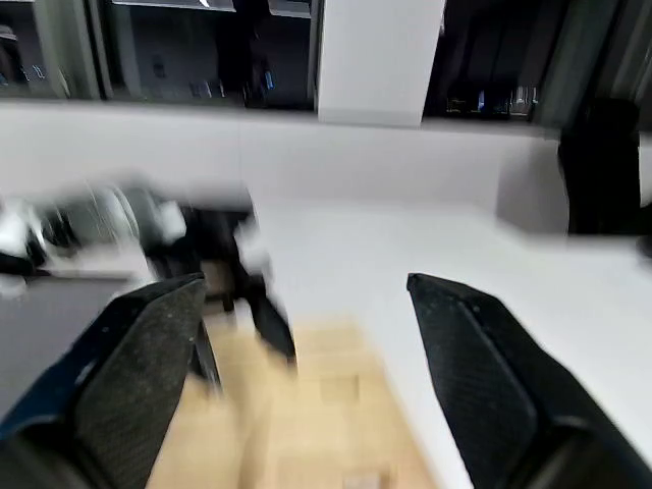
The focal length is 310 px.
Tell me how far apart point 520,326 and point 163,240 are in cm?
23.0

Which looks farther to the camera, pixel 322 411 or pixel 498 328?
pixel 322 411

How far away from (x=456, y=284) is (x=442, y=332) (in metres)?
0.014

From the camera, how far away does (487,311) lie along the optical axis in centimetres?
6.7

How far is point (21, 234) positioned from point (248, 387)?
0.786 ft

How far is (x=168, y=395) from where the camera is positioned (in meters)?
0.076

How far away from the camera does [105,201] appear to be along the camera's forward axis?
26.0 centimetres

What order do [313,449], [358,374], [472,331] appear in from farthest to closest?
1. [358,374]
2. [313,449]
3. [472,331]

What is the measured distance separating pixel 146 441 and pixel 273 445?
0.600 ft

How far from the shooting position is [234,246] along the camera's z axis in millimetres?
231

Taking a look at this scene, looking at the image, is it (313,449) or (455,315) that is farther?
(313,449)

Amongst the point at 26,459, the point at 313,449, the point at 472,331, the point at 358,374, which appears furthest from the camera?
the point at 358,374

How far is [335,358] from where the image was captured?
29.8cm

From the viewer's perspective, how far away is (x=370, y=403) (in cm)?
25.6

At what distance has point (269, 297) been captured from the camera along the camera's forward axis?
24.1 centimetres

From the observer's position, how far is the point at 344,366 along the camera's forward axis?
0.289m

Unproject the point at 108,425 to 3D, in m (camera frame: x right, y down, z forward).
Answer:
(-0.038, 0.030, 0.056)

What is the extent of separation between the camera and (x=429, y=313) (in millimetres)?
88

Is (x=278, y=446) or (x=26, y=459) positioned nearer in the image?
(x=26, y=459)

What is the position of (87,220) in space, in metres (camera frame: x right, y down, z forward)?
(-0.197, -0.036, 0.264)

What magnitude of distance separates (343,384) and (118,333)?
0.779 feet

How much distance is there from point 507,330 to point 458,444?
31mm

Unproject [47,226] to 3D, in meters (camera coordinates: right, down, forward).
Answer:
(-0.237, -0.031, 0.269)
